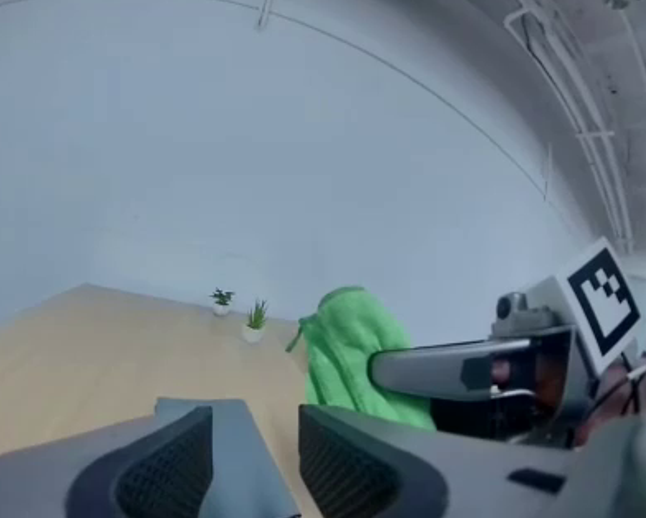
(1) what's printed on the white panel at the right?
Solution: black and white square fiducial marker
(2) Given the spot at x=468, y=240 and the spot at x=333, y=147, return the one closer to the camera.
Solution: spot at x=333, y=147
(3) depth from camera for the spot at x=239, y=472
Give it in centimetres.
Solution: 22.5
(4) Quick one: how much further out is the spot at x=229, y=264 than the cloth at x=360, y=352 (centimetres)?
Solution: 77.1
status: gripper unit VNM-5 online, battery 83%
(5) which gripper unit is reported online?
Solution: VNM-5
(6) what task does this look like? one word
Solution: wiping
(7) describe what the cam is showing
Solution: A gripper's jaws in the foreground face a light wood table with two small potted plants and a blue-grey flat item, while a second gripper with a marker panel holds a green cloth, against a pale wall.
